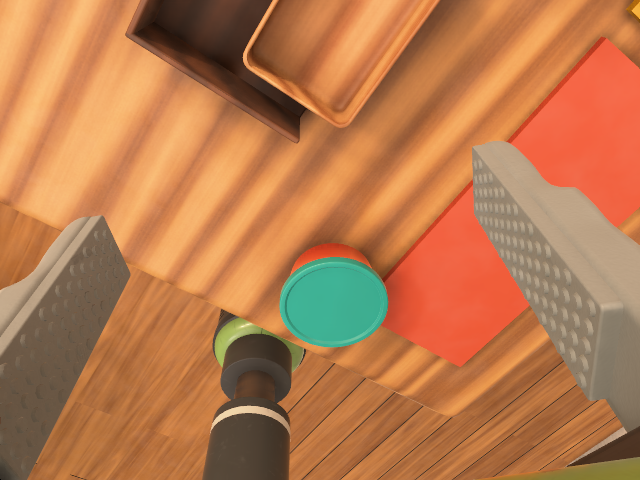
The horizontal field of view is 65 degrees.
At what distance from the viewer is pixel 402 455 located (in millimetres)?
1947

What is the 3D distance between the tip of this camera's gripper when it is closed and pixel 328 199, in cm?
33.2

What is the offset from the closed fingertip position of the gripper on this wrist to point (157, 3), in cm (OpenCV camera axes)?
(-10.8, -16.3, 21.5)

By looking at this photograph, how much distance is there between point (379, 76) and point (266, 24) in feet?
0.314

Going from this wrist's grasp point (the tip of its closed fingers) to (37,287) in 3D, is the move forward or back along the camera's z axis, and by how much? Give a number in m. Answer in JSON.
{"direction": "back", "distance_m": 0.031}

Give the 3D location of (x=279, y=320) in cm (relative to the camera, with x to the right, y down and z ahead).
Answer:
(-4.4, 8.8, 55.1)

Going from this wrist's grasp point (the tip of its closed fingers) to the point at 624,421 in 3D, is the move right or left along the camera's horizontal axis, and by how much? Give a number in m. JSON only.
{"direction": "right", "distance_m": 0.059}

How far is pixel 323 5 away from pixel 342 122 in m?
0.087

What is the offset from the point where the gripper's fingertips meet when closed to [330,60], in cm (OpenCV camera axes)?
(1.7, -13.5, 25.3)

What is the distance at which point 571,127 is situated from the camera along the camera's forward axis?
1.428ft

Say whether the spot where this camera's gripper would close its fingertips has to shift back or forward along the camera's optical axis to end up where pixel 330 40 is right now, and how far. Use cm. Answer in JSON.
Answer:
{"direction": "forward", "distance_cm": 24.6}

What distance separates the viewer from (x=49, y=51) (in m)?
0.400

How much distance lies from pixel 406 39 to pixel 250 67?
0.114m

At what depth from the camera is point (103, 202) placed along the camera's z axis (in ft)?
1.544

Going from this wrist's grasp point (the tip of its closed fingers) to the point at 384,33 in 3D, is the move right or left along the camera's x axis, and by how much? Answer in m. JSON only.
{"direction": "right", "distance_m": 0.059}

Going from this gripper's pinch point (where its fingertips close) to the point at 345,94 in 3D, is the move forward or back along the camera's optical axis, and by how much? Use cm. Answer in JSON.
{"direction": "forward", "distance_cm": 26.8}

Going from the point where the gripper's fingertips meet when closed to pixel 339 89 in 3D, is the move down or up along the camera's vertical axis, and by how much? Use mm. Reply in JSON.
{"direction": "up", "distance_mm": 116}

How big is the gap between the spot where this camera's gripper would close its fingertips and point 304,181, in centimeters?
32.3

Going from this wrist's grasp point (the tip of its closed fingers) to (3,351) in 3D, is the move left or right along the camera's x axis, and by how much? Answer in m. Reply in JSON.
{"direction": "left", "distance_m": 0.052}

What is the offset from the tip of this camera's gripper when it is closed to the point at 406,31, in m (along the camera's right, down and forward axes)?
(0.072, -0.146, 0.224)
